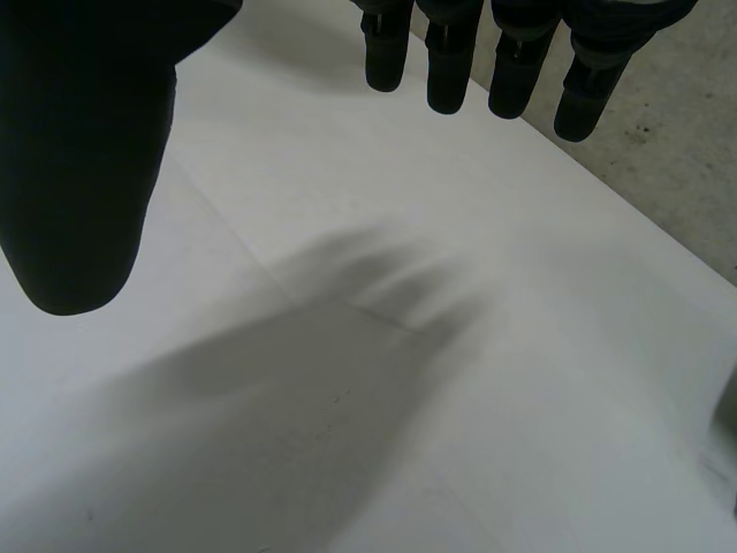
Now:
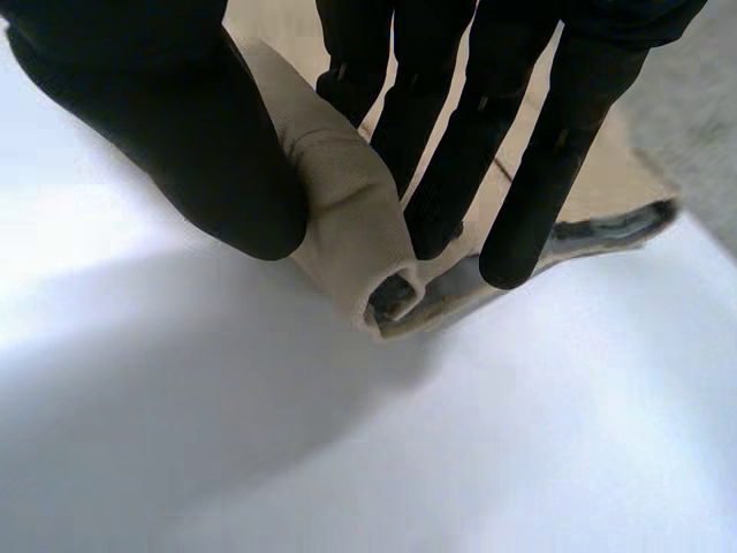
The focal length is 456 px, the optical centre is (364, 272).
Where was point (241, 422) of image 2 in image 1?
[272, 412]
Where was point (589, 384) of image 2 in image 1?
[552, 361]
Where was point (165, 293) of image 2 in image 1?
[199, 321]
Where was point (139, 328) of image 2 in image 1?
[185, 349]
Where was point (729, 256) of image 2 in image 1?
[675, 241]
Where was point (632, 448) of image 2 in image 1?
[594, 409]
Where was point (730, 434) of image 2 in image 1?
[681, 392]
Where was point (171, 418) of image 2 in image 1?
[219, 414]
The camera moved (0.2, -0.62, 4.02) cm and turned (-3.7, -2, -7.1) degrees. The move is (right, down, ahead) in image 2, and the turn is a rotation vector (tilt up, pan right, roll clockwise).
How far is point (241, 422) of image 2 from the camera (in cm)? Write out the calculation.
Match in image 1: (272, 412)
Lens distortion: small
Without the rotation = (272, 412) rotated by (3.7, 2, 7.1) degrees = (275, 368)
Parallax in y = 368 - 422 = -54 px
Pixels from centre = 368 - 272 = 96 px
Depth = (focal length * move down - pixels from centre * move ahead) / parallax = (456 * (-0.62) - 96 * 4.02) / (-54) = (-282.72 - 385.92) / (-54) = -668.64 / (-54) = 12.4 cm
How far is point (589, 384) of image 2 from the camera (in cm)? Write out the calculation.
Match in image 1: (552, 361)
Lens distortion: small
Without the rotation = (552, 361) rotated by (3.7, 2, 7.1) degrees = (558, 355)
Parallax in x = 558 - 589 = -31 px
Pixels from centre = 558 - 364 = 194 px
Depth = (focal length * move right - pixels from centre * move ahead) / parallax = (456 * 0.2 - 194 * 4.02) / (-31) = (91.2 - 779.88) / (-31) = -688.68 / (-31) = 22.2 cm
